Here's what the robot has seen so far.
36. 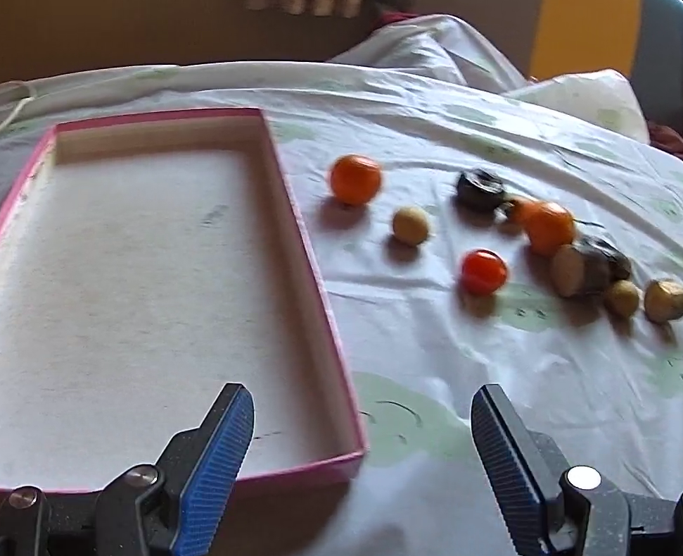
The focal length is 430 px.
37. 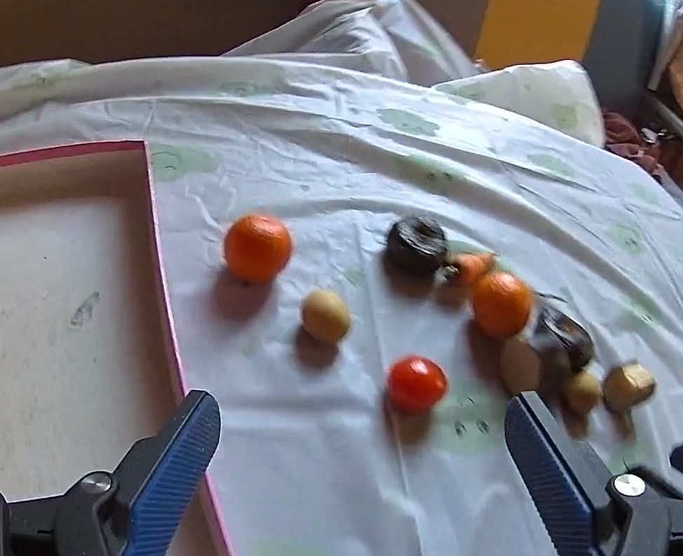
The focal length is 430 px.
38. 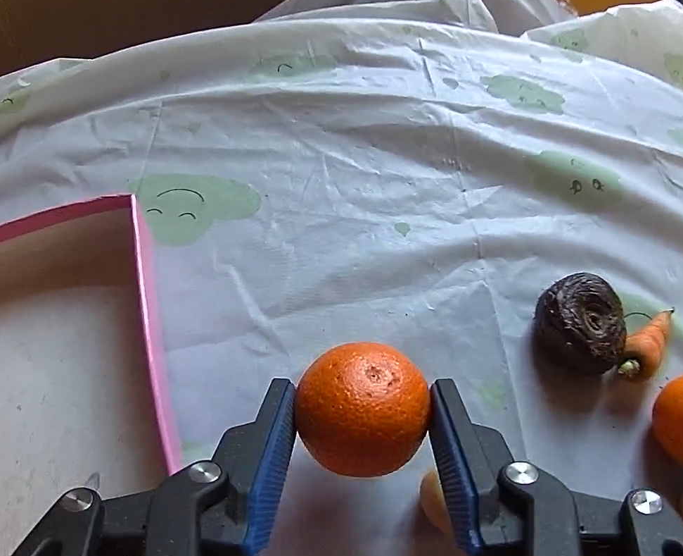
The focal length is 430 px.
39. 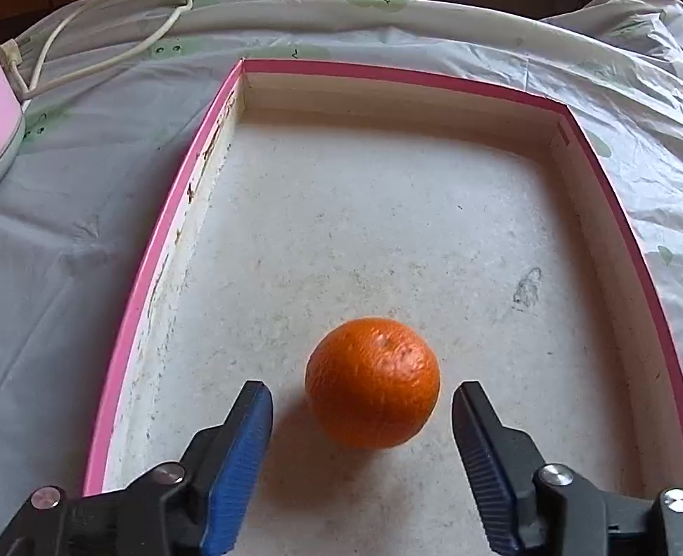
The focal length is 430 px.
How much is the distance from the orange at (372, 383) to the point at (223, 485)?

They're about 4.7 cm apart.

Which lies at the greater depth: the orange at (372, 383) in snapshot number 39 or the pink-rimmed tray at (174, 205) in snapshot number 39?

It's the pink-rimmed tray.

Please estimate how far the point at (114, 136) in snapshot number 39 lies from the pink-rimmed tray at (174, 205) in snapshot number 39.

It's about 11.6 cm.

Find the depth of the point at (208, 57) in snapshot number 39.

Its depth is about 26.8 cm.

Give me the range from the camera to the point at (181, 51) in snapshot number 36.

Roughly 117.0 cm.

